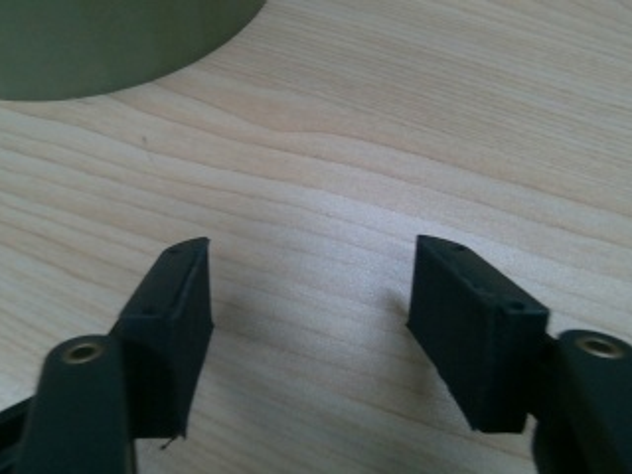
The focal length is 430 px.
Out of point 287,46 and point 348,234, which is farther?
point 287,46

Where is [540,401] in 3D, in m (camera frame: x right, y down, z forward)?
(0.035, 0.026, 0.070)

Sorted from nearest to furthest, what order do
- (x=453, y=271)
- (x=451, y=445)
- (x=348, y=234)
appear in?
(x=453, y=271) → (x=451, y=445) → (x=348, y=234)

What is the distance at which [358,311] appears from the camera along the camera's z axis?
0.111 m

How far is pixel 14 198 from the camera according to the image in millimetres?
118

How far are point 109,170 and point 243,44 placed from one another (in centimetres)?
6.9

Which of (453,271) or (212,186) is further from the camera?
(212,186)

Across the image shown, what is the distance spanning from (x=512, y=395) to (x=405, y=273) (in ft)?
0.161

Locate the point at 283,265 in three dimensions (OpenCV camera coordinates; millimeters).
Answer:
(-9, 8, 115)

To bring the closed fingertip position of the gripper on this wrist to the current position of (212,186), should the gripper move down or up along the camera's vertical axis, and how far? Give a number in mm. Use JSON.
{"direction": "up", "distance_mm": 21}

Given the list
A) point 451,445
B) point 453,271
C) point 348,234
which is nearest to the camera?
point 453,271

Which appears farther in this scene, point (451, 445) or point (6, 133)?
point (6, 133)

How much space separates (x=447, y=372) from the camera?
8.1 centimetres

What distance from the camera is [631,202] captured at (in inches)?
5.27

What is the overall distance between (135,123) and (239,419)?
9.7 centimetres

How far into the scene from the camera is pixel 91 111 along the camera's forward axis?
0.136m

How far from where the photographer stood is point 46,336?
0.101 metres

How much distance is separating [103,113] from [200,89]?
1.30 inches

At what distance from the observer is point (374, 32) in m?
0.163

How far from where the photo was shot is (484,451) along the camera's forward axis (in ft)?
0.323

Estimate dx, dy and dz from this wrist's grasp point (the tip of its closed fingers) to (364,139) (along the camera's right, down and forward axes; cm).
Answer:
(1.7, -3.7, 2.5)

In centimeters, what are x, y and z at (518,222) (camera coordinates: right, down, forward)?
(5.7, -0.4, 12.8)

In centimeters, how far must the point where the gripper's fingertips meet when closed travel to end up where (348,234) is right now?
1.6

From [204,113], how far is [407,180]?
6.9cm

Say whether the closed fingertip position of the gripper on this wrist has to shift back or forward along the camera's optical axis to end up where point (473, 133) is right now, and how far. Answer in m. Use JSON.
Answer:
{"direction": "forward", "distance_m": 0.030}

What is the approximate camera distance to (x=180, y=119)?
0.448 feet

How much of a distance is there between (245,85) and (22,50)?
0.068m
